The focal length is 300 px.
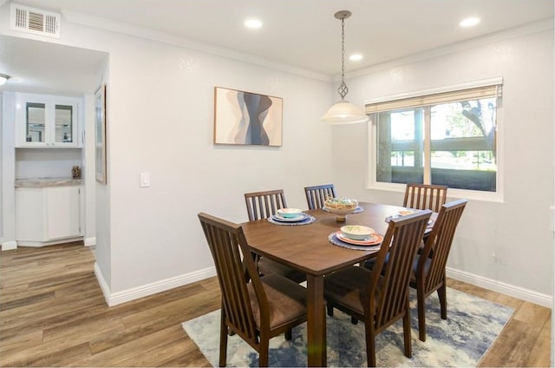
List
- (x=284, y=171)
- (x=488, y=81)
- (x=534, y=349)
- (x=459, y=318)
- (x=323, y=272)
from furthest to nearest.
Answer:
1. (x=284, y=171)
2. (x=488, y=81)
3. (x=459, y=318)
4. (x=534, y=349)
5. (x=323, y=272)

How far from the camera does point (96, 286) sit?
9.93 ft

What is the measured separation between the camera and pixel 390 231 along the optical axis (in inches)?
59.7

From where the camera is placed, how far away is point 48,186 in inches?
171

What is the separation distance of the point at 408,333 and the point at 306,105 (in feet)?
9.80

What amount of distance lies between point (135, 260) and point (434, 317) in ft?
8.58

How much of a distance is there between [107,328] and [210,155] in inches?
69.2

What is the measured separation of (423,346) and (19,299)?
3396 millimetres

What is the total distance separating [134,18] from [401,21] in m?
2.24

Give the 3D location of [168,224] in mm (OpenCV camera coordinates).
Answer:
(-1066, 395, 2971)

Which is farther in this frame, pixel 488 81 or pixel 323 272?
pixel 488 81

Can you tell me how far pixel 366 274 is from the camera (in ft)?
6.75

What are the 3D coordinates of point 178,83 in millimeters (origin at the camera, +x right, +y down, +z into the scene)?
(-962, -970, 2938)

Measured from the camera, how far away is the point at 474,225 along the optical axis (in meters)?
3.07

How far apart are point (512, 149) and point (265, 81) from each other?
8.57ft

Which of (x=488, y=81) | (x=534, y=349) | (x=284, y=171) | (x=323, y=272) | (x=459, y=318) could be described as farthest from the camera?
(x=284, y=171)

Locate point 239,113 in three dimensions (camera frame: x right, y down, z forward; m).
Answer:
(-0.42, -0.79, 3.37)

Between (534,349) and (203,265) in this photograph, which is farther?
(203,265)

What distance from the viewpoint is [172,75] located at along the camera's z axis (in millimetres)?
2896

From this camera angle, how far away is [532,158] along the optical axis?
2.67 m

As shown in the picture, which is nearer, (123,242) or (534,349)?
(534,349)

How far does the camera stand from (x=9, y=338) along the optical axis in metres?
2.14

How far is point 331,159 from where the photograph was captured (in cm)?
443
